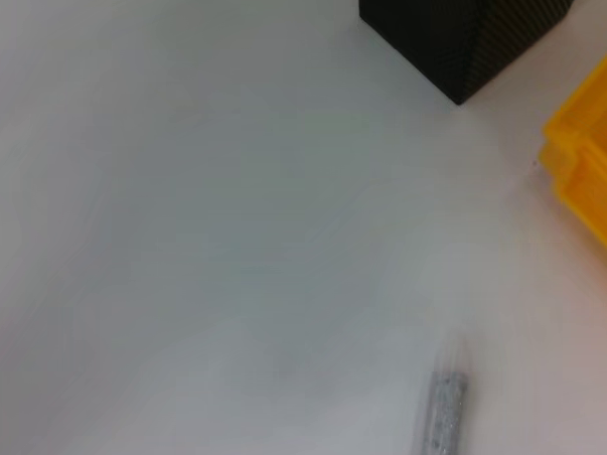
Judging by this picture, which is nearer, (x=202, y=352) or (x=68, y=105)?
(x=202, y=352)

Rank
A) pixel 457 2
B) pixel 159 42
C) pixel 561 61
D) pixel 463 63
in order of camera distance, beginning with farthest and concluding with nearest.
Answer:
pixel 159 42, pixel 561 61, pixel 463 63, pixel 457 2

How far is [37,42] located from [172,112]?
0.089 metres

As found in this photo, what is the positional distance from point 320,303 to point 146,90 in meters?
0.141

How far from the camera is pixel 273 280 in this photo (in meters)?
0.272

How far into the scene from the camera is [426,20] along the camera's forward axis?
0.823 ft

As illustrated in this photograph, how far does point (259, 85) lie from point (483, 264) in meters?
0.137

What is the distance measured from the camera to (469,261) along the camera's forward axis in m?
0.262

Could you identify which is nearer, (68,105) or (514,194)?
(514,194)

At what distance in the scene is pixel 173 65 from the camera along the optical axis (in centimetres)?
31.1

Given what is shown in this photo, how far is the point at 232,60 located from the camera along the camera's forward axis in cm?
30.8

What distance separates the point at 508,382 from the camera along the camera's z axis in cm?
24.7

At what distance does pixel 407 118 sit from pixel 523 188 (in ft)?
0.202

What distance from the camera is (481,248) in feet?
0.864

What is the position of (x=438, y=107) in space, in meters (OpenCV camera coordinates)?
(0.063, -0.056, 0.285)

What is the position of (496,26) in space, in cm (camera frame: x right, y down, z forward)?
(7.4, -7.7, 23.5)

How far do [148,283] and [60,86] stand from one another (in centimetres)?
11.8

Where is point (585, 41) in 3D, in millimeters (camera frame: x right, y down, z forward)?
(131, -86, 285)

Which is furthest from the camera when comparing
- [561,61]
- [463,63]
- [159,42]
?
[159,42]

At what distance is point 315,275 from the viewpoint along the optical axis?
10.65 inches

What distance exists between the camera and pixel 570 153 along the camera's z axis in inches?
8.21

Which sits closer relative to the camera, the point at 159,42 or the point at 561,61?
the point at 561,61
